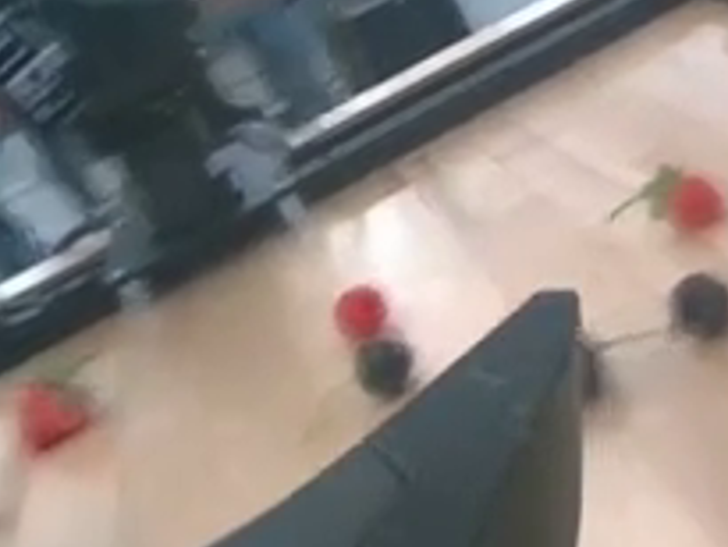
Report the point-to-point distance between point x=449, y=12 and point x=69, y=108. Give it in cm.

Approximately 182.2 centimeters

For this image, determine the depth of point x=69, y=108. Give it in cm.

Approximately 59.2 centimeters

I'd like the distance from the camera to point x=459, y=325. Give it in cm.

Approximately 53.9 centimeters

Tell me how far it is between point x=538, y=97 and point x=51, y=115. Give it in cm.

Approximately 31.1 centimeters

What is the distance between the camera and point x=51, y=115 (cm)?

Approximately 58.9 centimeters

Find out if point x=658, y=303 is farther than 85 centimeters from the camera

No

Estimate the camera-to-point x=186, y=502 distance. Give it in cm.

Approximately 52.6 centimeters

